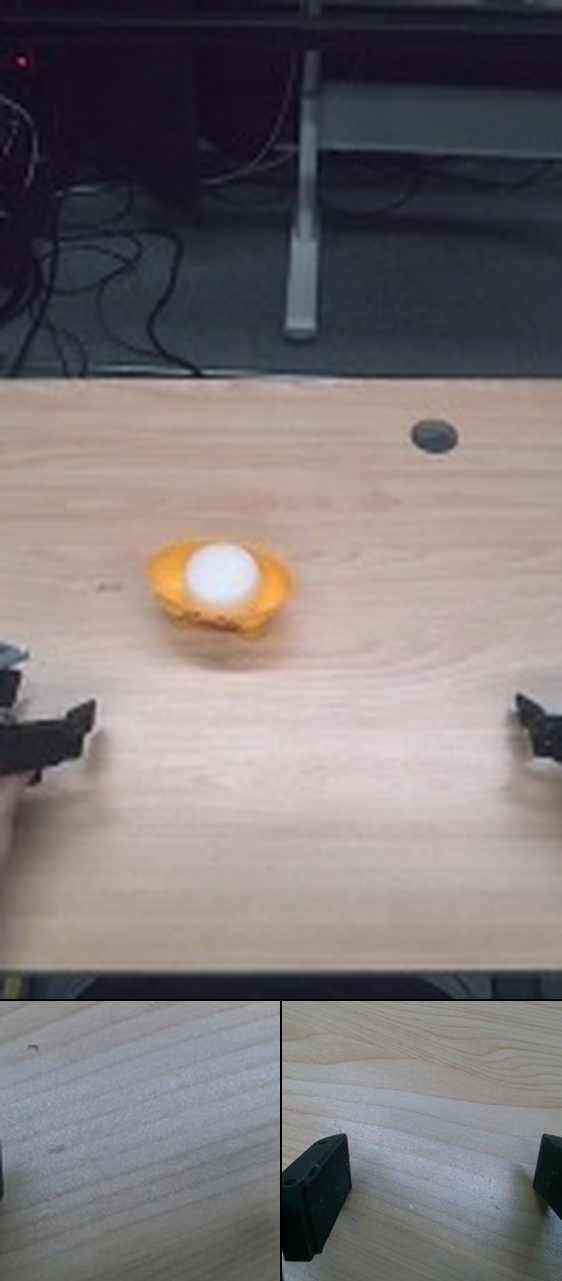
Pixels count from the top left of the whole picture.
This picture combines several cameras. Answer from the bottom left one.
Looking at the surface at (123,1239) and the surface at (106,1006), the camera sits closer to the surface at (123,1239).
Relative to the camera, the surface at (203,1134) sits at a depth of 121 mm.
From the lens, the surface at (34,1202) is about 109 mm away.
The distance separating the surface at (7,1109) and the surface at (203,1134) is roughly 51 mm.
